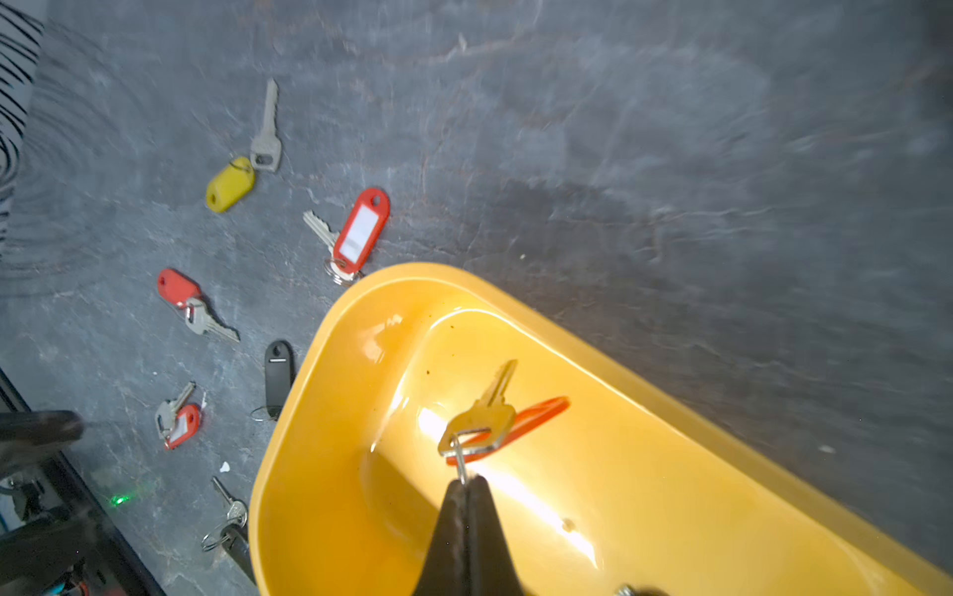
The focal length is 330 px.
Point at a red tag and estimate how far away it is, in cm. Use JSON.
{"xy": [190, 414], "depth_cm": 24.9}
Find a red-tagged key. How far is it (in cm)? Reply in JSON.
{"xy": [369, 216], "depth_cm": 19.1}
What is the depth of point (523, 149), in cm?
16.2
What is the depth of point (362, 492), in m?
0.189
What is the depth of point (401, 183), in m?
0.185
